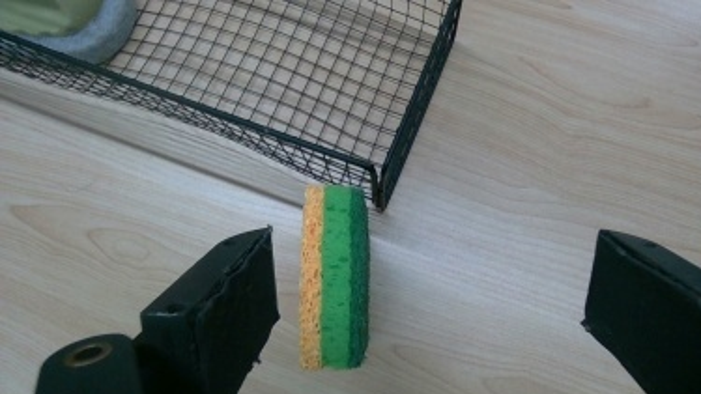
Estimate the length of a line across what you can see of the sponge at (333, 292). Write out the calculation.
Real size ≈ 7.4 cm
Opposite edges: (333, 187), (333, 366)
Size in the image = 366 − 187 = 179 px
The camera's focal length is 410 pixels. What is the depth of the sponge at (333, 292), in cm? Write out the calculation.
Depth = focal length × real size ÷ size in the image = 410 × 7.4 ÷ 179 = 16.9 cm
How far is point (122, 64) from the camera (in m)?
0.294
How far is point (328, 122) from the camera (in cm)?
28.5
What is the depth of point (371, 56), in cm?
29.8
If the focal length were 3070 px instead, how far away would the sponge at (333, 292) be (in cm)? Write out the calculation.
Depth = focal length × real size ÷ size in the image = 3070 × 7.4 ÷ 179 = 126.9 cm
